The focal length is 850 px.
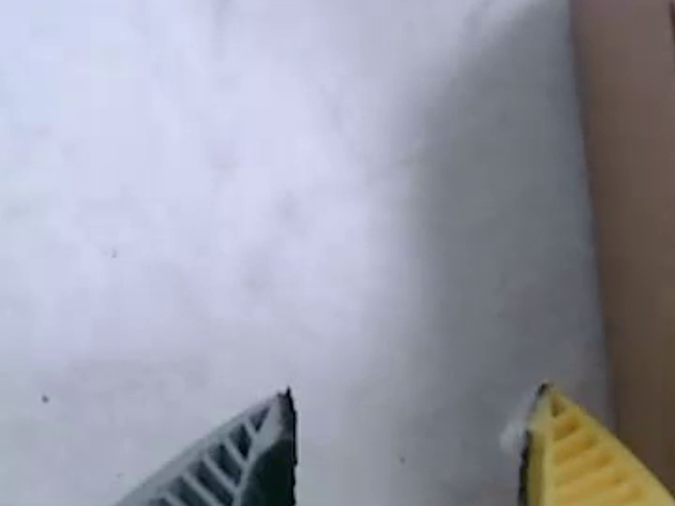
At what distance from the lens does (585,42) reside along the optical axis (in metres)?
0.152

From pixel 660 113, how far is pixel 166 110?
0.289ft

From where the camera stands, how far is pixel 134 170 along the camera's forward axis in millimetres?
160

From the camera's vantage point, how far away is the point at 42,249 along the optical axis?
0.159 m

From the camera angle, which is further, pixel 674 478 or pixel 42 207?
pixel 42 207

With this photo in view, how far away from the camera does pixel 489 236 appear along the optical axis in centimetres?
15.9

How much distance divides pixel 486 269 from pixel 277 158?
4.4cm

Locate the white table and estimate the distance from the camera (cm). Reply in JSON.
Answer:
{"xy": [44, 119], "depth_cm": 16.1}

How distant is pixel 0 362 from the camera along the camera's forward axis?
15.8cm

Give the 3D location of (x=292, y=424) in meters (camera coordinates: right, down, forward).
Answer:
(-0.007, 0.026, 0.131)

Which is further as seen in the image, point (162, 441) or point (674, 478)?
point (162, 441)

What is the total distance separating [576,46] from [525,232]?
0.036 metres

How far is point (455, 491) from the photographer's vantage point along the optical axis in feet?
0.512

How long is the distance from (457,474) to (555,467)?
0.049 meters

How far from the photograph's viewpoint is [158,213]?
160mm

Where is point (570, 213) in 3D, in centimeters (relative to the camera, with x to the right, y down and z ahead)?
(4.4, -0.7, 16.0)

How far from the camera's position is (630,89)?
128mm
